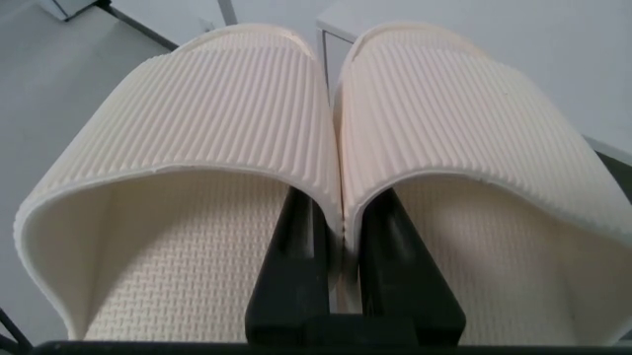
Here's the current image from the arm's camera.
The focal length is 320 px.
In this image, the depth of the surface at (x=352, y=22) is roughly 40.9 centimeters.
